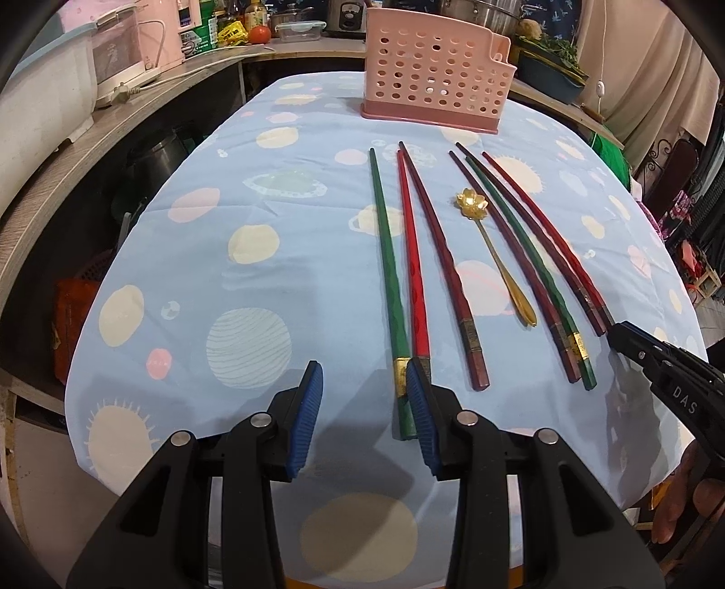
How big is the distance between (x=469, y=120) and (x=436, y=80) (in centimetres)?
7.1

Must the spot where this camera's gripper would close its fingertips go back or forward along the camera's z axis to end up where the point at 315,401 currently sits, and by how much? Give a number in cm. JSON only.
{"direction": "back", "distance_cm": 2.6}

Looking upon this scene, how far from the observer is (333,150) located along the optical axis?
23.8cm

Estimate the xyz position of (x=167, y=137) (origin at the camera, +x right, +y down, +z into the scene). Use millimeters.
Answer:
(-394, -315, 390)

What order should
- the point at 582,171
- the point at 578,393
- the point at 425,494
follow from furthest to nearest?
the point at 582,171, the point at 578,393, the point at 425,494

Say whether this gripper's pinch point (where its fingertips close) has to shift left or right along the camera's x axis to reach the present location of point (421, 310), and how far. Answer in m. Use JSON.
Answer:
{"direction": "right", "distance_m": 0.032}

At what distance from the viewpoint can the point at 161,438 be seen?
101 millimetres

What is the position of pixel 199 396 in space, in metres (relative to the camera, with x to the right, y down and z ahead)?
(-0.083, 0.052, 0.117)

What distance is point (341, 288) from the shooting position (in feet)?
0.515

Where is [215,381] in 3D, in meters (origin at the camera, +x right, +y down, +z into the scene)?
(-0.075, 0.045, 0.123)

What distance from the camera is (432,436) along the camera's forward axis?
0.074 metres

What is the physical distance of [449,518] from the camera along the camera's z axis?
0.093 metres

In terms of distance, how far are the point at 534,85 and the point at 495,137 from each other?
0.591 m

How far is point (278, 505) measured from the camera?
3.69 inches

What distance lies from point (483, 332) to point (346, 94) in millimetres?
389

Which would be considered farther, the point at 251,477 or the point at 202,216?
the point at 202,216

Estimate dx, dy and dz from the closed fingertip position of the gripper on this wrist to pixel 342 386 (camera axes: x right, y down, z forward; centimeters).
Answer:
(-1.0, 1.0, -0.3)

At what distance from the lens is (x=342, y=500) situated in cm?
9.8

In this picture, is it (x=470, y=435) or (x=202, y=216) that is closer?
(x=470, y=435)

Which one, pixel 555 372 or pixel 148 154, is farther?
pixel 148 154

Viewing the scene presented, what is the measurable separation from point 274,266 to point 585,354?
0.208 metres

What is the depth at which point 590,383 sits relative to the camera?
0.126 m

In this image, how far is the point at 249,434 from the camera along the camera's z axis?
6.8cm

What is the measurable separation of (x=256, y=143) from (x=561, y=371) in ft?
1.080

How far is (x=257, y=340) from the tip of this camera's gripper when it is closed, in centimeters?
5.6

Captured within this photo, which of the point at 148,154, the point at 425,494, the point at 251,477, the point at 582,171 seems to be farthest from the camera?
the point at 148,154

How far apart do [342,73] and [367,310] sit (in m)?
0.540
